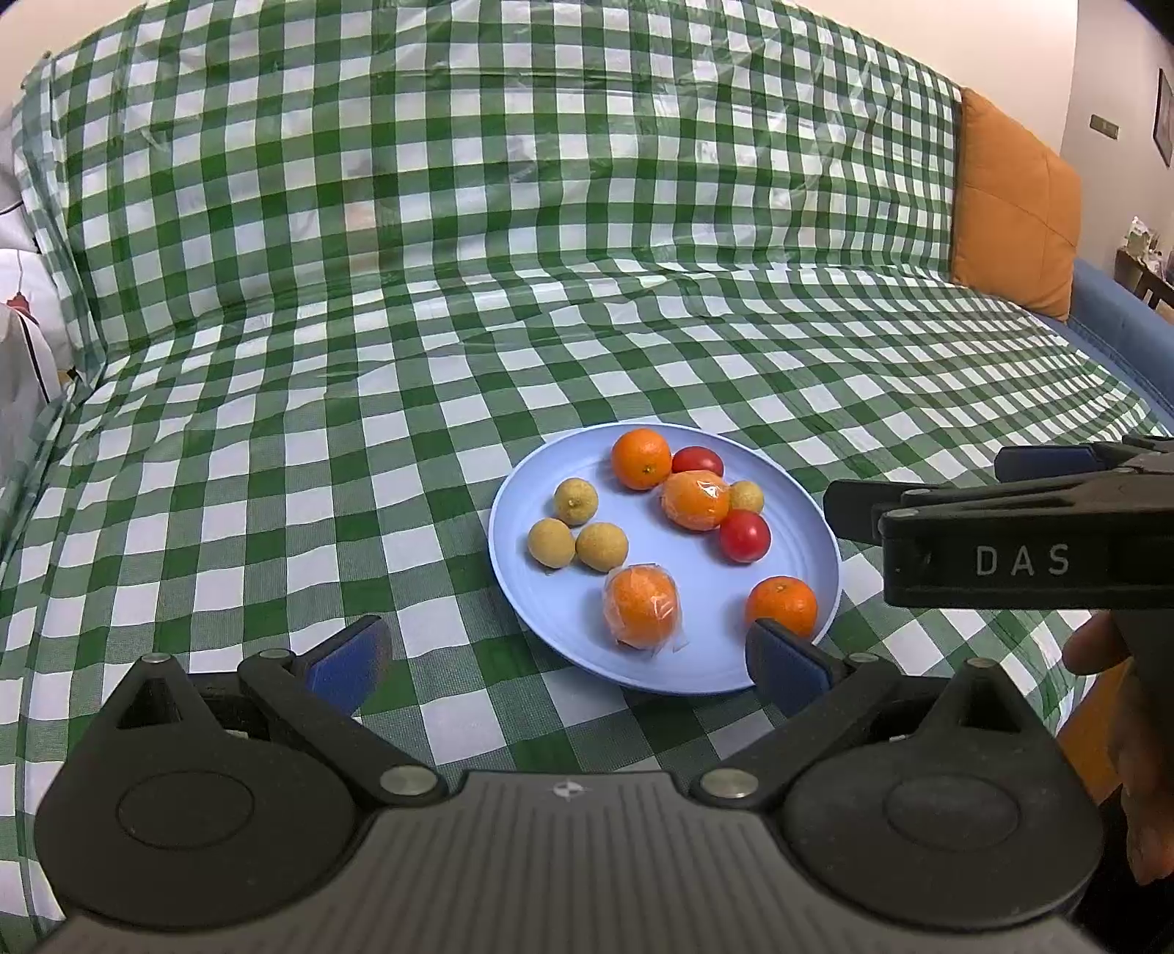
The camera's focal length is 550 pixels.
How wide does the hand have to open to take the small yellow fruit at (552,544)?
Probably around 2.7 centimetres.
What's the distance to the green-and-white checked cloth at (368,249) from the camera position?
Its depth is about 52.9 centimetres.
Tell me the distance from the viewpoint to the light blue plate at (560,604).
About 28.5 centimetres.
